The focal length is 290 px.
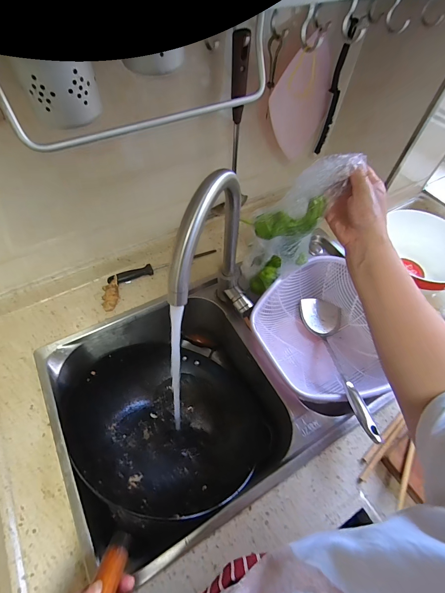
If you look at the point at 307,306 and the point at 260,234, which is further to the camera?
the point at 307,306

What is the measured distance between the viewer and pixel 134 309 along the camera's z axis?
23.91 inches

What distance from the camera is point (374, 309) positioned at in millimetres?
357

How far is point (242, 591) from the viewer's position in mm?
254

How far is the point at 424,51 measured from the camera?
19.77 inches

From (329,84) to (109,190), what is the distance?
1.534 ft

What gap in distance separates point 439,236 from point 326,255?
245 mm

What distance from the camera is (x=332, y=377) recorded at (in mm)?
588

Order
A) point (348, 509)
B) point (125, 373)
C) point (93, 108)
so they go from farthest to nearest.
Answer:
point (125, 373) → point (348, 509) → point (93, 108)

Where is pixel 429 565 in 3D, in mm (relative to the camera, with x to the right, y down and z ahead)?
(127, 166, 180)

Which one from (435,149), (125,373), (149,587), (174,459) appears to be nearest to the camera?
(149,587)

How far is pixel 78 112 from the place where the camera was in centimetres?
31.1

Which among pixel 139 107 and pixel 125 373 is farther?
pixel 125 373

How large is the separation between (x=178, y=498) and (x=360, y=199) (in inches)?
21.09

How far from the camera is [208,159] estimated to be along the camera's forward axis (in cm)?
55.5

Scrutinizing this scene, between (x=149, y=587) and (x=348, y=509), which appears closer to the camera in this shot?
(x=149, y=587)

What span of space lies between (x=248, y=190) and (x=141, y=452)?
0.60m

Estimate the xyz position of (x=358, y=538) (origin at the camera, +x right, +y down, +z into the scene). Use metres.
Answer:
(0.107, 0.190, 0.229)

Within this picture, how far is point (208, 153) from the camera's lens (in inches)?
21.54

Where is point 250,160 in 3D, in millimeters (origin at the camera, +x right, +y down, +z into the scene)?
(62, -296, 637)

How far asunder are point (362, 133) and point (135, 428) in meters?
0.81

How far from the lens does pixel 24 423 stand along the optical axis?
0.48 m

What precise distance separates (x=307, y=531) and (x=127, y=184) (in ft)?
2.05
